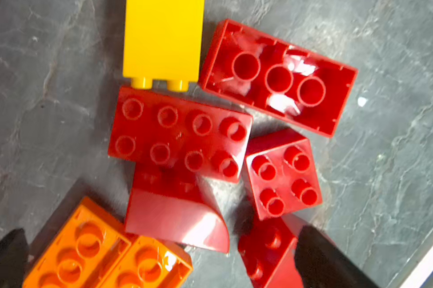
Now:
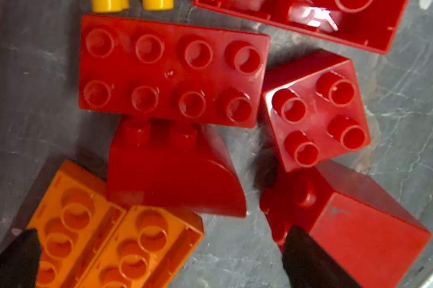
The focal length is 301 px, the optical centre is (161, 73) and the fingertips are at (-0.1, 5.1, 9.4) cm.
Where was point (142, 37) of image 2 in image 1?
[164, 107]
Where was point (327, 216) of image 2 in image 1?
[289, 258]
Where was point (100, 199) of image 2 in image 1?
[111, 232]
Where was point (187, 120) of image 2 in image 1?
[189, 172]
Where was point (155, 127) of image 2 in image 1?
[164, 175]
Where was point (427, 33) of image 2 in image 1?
[364, 123]
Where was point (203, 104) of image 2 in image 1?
[202, 161]
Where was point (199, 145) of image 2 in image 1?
[196, 193]
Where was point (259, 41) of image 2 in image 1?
[245, 119]
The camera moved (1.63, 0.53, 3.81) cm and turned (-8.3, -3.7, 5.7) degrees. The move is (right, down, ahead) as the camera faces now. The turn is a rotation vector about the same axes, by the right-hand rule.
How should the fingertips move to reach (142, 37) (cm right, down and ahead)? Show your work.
In image 1: (164, 107)
Lens distortion: small
Without the rotation = (164, 107) rotated by (8.3, 3.7, -5.7) degrees = (185, 62)
Disparity in x = 185 − 142 = 43 px
Pixels from centre = 185 − 161 = 24 px
Depth = (focal length × move right − pixels from centre × move ahead) / disparity = (301 × 1.63 − 24 × 3.81) / 43 = (490.63 − 91.44) / 43 = 399.19 / 43 = 9.3 cm
Right of the camera = (x − centre x) × depth / focal length = (142 − 161) × 9.3 / 301 = -0.6 cm
Down from the camera = (y − centre y) × depth / focal length = (37 − 73) × 9.3 / 301 = -1.1 cm
Offset = (right, down, depth) − fingertips = (-0.6, -1.1, 9.3) − (-0.1, 5.1, 9.4) = (-0.5, -6.2, -0.1) cm
If I closed now, would that point be between the fingertips? no
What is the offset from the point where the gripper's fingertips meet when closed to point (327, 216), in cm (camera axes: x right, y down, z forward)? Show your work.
In image 1: (289, 258)
Lens distortion: small, but non-square pixels can throw off triangulation
Estimated depth ≈ 10.0 cm
Right of the camera ≈ 5.5 cm
Down from the camera ≈ 4.4 cm
Offset = (right, down, depth) − fingertips = (5.5, 4.4, 10.0) − (-0.1, 5.1, 9.4) = (5.6, -0.7, 0.6) cm
If I closed now, would that point be between the fingertips? no
